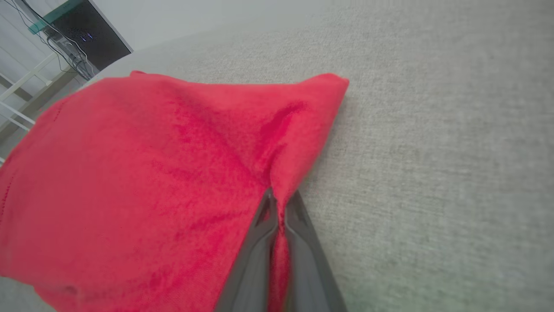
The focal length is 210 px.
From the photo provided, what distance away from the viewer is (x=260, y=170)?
0.10m

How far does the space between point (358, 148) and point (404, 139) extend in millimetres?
21

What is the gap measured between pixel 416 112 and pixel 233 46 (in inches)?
8.31

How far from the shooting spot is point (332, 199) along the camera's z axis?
0.10 metres

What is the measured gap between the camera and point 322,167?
105 mm

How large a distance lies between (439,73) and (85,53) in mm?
1770

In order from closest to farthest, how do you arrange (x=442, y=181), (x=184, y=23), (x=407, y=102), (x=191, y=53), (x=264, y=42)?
1. (x=442, y=181)
2. (x=407, y=102)
3. (x=264, y=42)
4. (x=191, y=53)
5. (x=184, y=23)

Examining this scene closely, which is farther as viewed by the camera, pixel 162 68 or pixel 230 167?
pixel 162 68

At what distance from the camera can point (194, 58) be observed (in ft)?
0.85

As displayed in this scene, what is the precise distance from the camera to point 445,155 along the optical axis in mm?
89

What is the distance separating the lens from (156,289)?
89 mm

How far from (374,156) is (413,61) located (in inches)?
3.01

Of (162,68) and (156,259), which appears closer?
(156,259)

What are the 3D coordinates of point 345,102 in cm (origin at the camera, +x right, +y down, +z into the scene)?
(4.1, -4.0, 12.4)

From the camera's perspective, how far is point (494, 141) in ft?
0.28

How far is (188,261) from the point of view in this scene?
0.09m

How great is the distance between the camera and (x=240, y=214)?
0.323 ft

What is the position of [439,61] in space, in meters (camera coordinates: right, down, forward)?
(0.096, -0.064, 0.121)

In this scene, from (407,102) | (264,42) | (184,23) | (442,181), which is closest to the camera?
(442,181)

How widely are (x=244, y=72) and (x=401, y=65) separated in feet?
0.40

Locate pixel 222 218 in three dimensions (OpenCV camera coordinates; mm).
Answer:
(-25, 22, 99)

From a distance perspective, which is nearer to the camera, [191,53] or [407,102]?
[407,102]

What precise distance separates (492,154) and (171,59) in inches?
13.82
